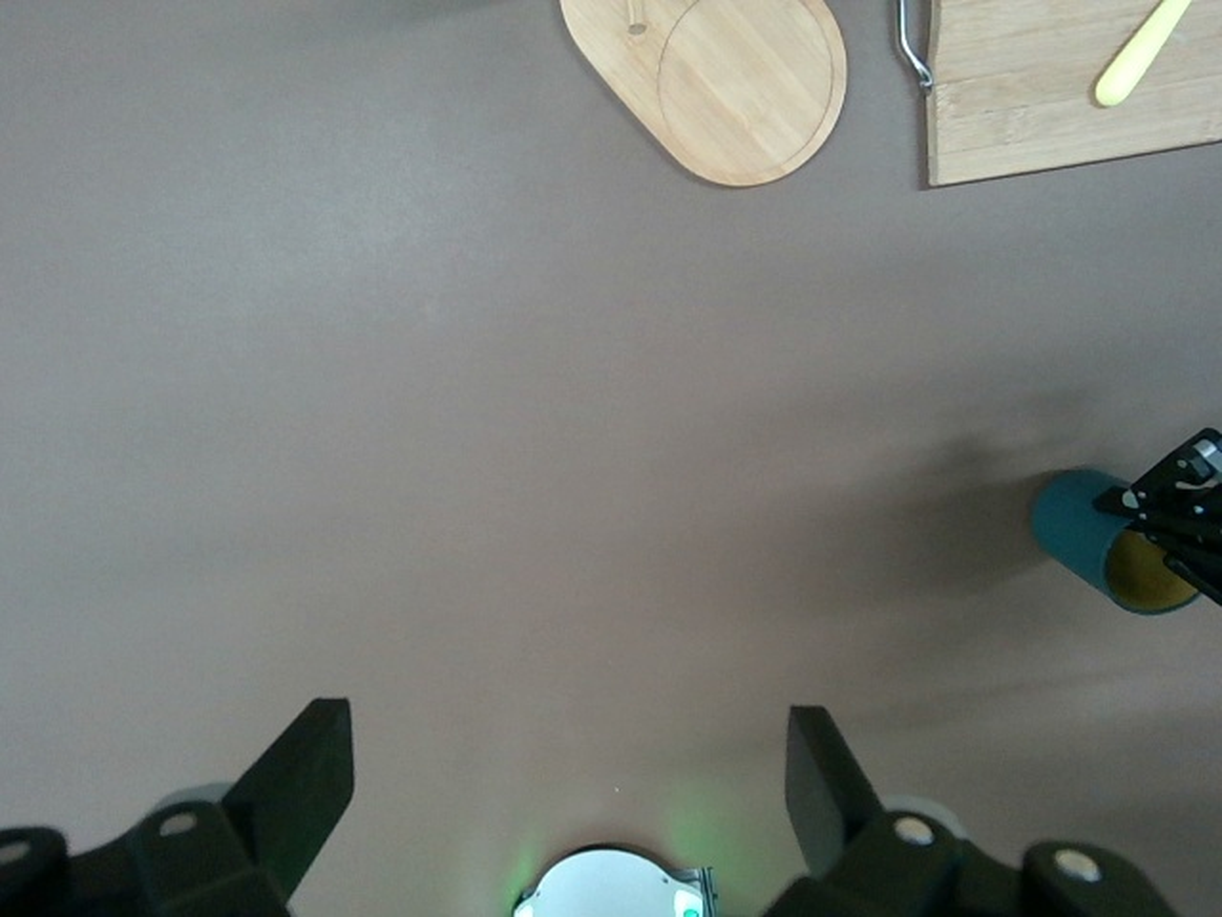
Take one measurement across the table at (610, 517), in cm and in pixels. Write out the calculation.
Physical span ≈ 65.0 cm
Opposite edges: (610, 94), (610, 839)
Span in the image = 839 - 94 = 745 px
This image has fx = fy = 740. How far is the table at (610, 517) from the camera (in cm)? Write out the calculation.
Depth = focal length · physical span / span in the image = 740 · 65.0 / 745 = 64.6 cm
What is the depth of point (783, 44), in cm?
49.7
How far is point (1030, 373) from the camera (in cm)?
56.9
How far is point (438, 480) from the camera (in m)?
0.61
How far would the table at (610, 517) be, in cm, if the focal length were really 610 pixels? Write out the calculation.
Depth = focal length · physical span / span in the image = 610 · 65.0 / 745 = 53.2 cm
